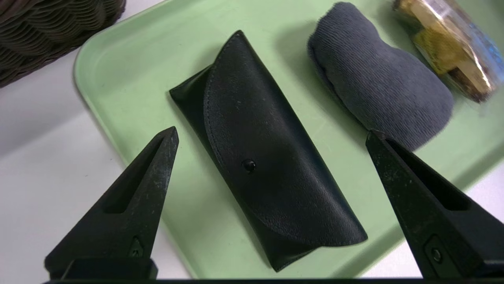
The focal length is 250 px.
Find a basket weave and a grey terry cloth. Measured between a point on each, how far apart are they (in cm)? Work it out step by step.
Basket weave: pixel (46, 26), depth ~ 16.0 cm
Grey terry cloth: pixel (389, 90), depth ~ 17.8 cm
Offset across the image ~ 23.1 cm
Depth offset = 17.8 - 16.0 = 1.8 cm
Distance = sqrt(offset across the image**2 + depth offset**2) = sqrt(23.1**2 + 1.8**2) = 23.2 cm
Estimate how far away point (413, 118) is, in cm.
17.8
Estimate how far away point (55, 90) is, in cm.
20.0
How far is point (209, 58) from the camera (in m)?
0.216
